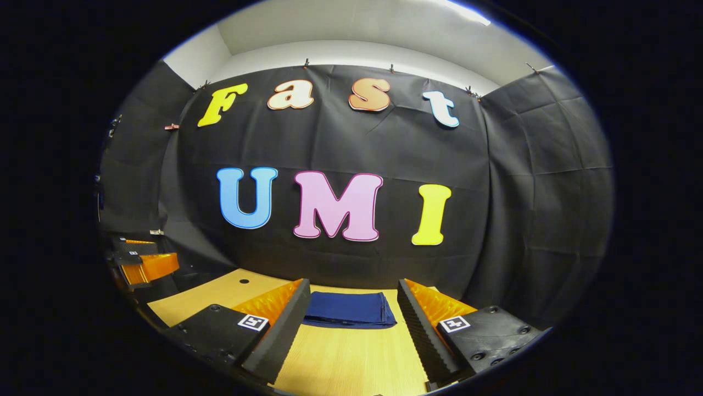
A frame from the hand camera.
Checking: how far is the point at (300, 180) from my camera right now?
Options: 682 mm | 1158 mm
682 mm
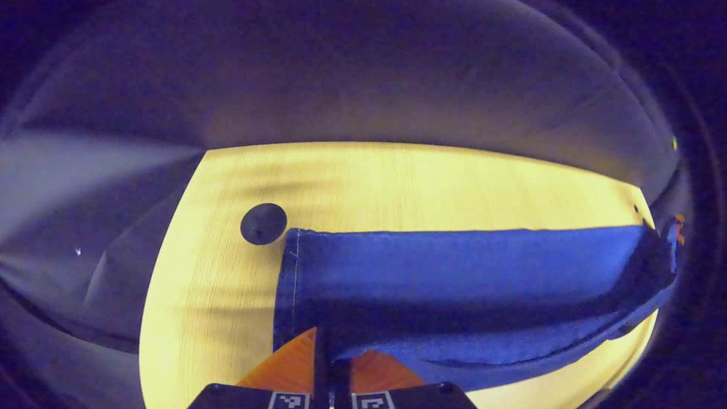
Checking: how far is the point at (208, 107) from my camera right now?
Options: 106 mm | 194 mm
194 mm
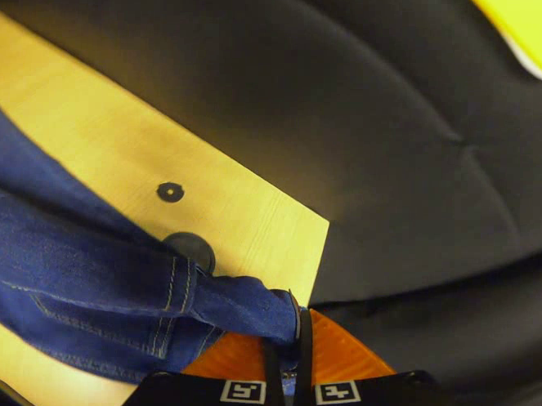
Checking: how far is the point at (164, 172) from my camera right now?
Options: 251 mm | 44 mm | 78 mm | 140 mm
251 mm
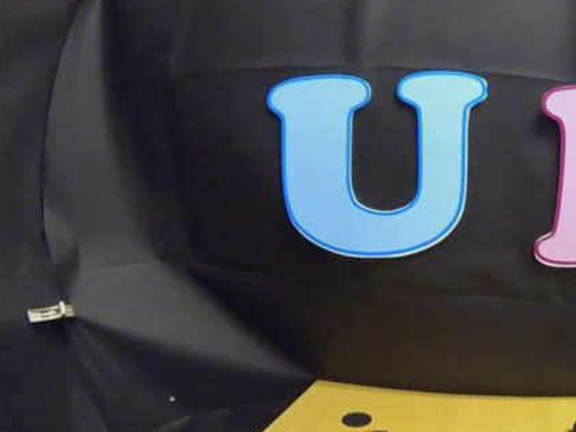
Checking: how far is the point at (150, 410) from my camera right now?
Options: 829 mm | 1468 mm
829 mm
